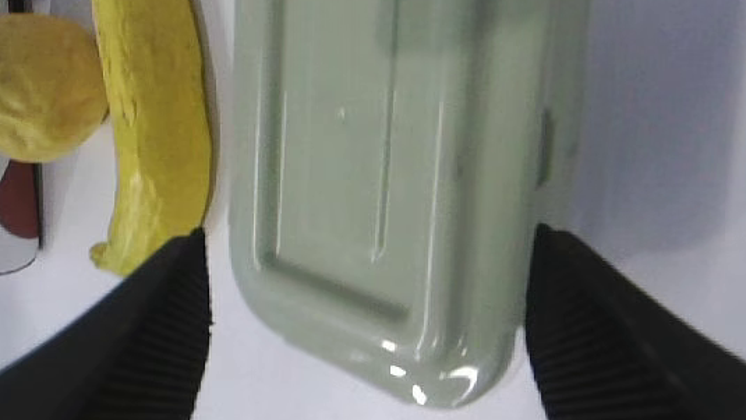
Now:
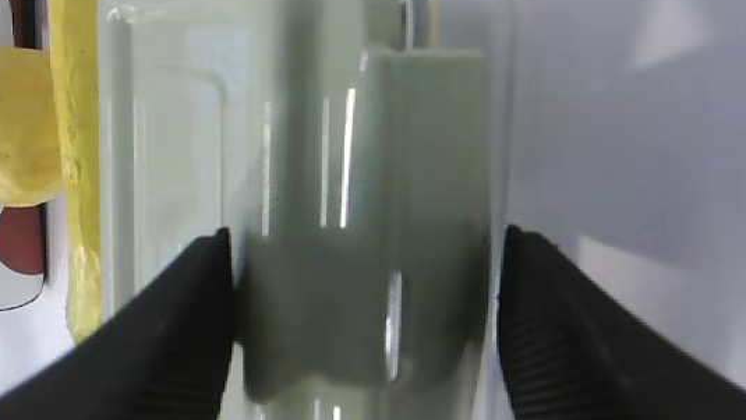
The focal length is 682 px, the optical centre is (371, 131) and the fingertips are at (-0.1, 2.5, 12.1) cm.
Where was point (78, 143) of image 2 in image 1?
[133, 83]
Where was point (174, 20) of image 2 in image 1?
out of view
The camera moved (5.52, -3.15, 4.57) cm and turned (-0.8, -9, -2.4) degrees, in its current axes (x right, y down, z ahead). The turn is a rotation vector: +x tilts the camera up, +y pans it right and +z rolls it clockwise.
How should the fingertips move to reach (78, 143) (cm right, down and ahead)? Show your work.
In image 1: (133, 83)
Lens distortion: small
Without the rotation = (133, 83) rotated by (0.8, 9, 2.4) degrees = (250, 68)
Disparity in x = 250 - 78 = 172 px
Pixels from centre = 250 - 371 = -121 px
Depth = (focal length · move right - pixels from centre · move ahead) / disparity = (682 · 5.52 - (-121) · 4.57) / 172 = (3764.64 - (-552.97)) / 172 = 4317.61 / 172 = 25.1 cm
Right of the camera = (x - centre x) · depth / focal length = (78 - 371) · 25.1 / 682 = -10.8 cm
Down from the camera = (y - centre y) · depth / focal length = (143 - 131) · 25.1 / 682 = 0.4 cm
Offset = (right, down, depth) - fingertips = (-10.8, 0.4, 25.1) - (-0.1, 2.5, 12.1) = (-10.7, -2.1, 13.0) cm
If I closed now, would that point be between the fingertips? no
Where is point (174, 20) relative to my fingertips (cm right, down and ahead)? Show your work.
In image 1: out of view, so can't triangulate
Depth by eye ≈ 13.4 cm
Right of the camera = (x - centre x) · depth / focal length = (174 - 371) · 13.4 / 682 = -3.9 cm
Down from the camera = (y - centre y) · depth / focal length = (20 - 131) · 13.4 / 682 = -2.2 cm
Offset = (right, down, depth) - fingertips = (-3.9, -2.2, 13.4) - (-0.1, 2.5, 12.1) = (-3.8, -4.7, 1.3) cm
If I closed now, would that point be between the fingertips? no
